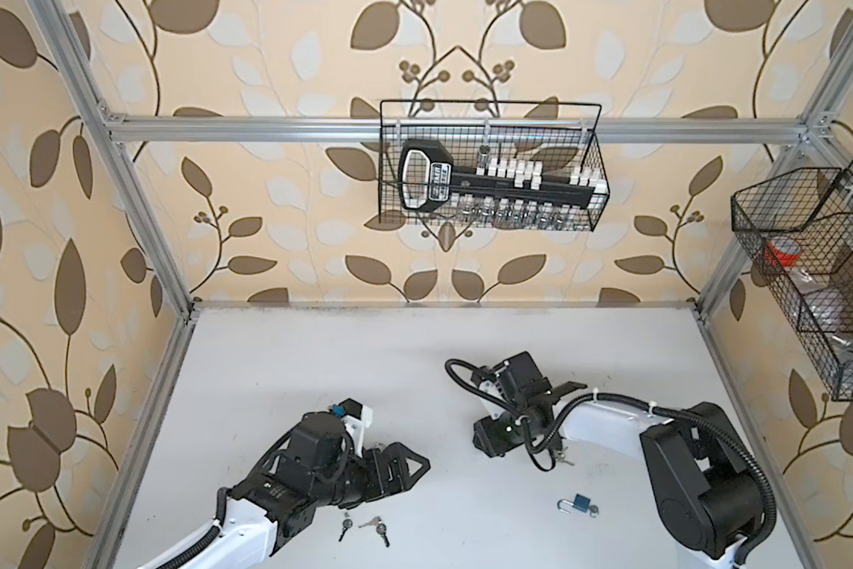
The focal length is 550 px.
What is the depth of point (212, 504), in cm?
57.1
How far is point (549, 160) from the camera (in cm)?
96.9
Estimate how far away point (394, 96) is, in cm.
90.4
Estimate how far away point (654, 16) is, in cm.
81.7
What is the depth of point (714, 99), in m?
0.91
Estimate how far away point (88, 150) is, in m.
0.94
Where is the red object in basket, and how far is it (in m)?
(783, 250), 0.900 m
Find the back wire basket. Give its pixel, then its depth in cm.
(485, 165), 83.4 cm
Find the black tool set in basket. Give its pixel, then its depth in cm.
(429, 178), 86.0 cm
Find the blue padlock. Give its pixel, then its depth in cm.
(577, 504), 92.7 cm
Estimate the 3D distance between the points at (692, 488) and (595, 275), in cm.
75.3
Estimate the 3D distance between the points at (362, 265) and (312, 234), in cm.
12.6
